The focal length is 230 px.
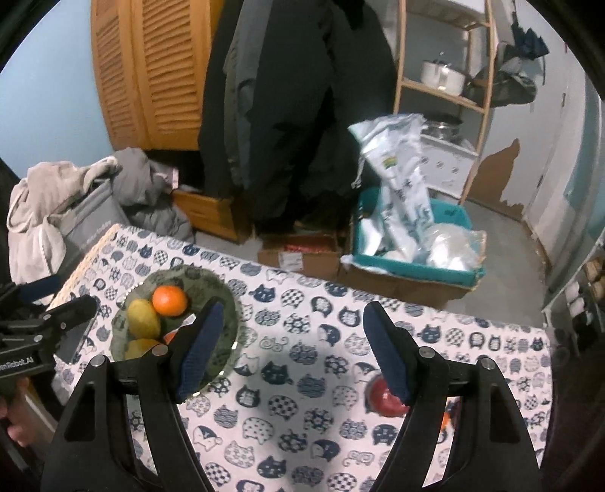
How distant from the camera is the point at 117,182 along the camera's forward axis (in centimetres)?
64.2

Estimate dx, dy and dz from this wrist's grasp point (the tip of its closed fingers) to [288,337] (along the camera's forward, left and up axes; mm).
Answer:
(201, 7, -102)

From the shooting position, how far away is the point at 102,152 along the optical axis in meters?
0.831

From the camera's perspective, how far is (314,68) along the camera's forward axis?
0.400 meters

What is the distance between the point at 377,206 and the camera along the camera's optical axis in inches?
20.87

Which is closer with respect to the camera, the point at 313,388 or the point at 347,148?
the point at 313,388

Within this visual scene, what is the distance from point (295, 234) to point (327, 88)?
0.544 m

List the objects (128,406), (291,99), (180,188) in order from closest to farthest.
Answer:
(128,406)
(291,99)
(180,188)

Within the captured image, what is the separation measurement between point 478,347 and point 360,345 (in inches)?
9.31

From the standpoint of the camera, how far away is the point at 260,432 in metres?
0.227

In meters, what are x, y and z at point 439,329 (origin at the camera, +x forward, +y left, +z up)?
(0.326, -0.253, -0.145)

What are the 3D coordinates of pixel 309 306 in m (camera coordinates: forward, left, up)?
(0.362, -0.027, -0.097)

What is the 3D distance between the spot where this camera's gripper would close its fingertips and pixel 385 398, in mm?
220

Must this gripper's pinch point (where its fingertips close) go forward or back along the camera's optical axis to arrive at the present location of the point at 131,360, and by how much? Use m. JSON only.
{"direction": "back", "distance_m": 0.061}

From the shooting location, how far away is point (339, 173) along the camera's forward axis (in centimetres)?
56.1

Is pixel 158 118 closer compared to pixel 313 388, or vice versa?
pixel 313 388

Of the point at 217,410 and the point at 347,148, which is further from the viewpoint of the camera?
the point at 347,148

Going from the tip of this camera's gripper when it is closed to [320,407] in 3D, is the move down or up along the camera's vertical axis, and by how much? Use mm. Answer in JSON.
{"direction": "down", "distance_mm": 187}

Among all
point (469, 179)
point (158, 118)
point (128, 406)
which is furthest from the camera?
point (158, 118)

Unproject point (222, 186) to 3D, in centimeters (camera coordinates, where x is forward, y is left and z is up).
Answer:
(65.1, 20.6, 17.3)

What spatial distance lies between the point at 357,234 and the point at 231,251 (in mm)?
600

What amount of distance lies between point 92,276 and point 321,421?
0.577 meters

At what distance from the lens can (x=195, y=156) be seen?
97.0 cm

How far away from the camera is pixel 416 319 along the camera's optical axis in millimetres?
342

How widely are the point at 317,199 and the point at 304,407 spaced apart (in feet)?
1.731

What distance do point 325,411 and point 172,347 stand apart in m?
0.279

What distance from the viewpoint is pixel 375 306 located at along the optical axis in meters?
0.104
